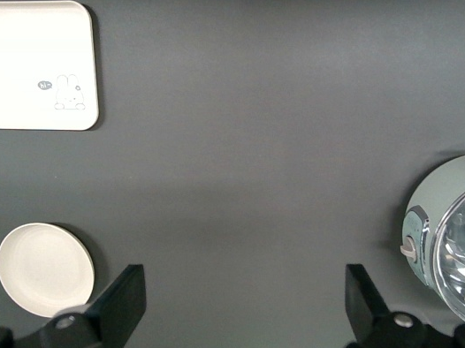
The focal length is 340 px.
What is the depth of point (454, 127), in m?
0.56
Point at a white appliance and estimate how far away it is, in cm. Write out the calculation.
Location: (35, 66)
Edge pixels: (37, 2), (37, 128)
Size in the image = 128 - 2 = 126 px
Physical size ~ 22.2 cm
Distance = focal length * physical size / size in the image = 340 * 22.2 / 126 = 59.9 cm
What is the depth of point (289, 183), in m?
0.61
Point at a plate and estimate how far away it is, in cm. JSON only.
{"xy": [45, 268], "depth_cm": 68.4}
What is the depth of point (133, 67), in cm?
59.5
